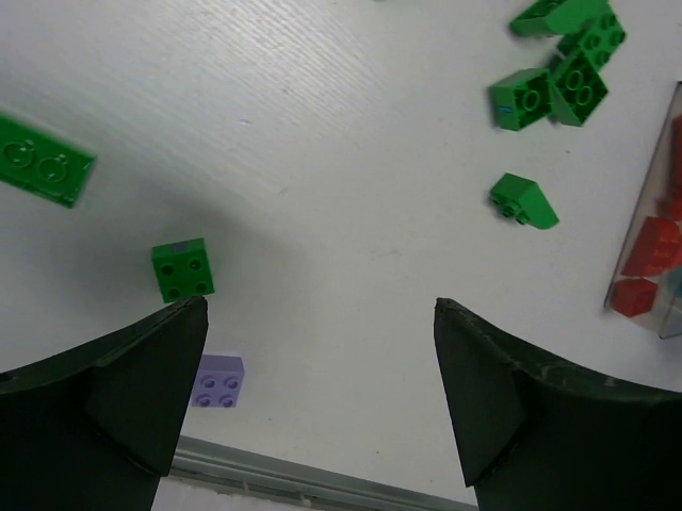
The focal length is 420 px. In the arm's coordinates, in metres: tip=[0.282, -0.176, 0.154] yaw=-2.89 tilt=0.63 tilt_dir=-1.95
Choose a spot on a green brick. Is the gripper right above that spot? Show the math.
Green brick: at (183, 270)
Where the gripper would land: (240, 209)
Offset right in the image ≈ -0.041 m
Offset up in the image ≈ -0.030 m
Image right, in the arm's axes = (cos(yaw), sin(yaw)) = (cos(-2.89), sin(-2.89)) = (-0.969, -0.249)
Image up, in the arm's axes = (-sin(yaw), cos(yaw)) = (0.249, -0.969)
Move = offset right · image right + offset up · image up = -0.041 · (-0.969, -0.249) + (-0.030) · (0.249, -0.969) = (0.032, 0.039) m
Goal = tip + move = (0.282, -0.176) + (0.032, 0.039) = (0.314, -0.137) m
Distance to move = √(0.032² + 0.039²) = 0.050 m
Lined up (within 0.02 m)? 0.050 ≥ 0.02, so no
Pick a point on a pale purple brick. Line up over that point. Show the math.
Pale purple brick: at (218, 381)
Where the gripper would land: (240, 209)
Offset right in the image ≈ -0.028 m
Offset up in the image ≈ -0.118 m
Image right, in the arm's axes = (cos(yaw), sin(yaw)) = (cos(-2.89), sin(-2.89)) = (-0.969, -0.249)
Image up, in the arm's axes = (-sin(yaw), cos(yaw)) = (0.249, -0.969)
Move = offset right · image right + offset up · image up = -0.028 · (-0.969, -0.249) + (-0.118) · (0.249, -0.969) = (-0.002, 0.121) m
Goal = tip + move = (0.282, -0.176) + (-0.002, 0.121) = (0.280, -0.055) m
Distance to move = √((-0.002)² + 0.121²) = 0.121 m
Lined up before moving (within 0.02 m)? 0.121 ≥ 0.02, so no
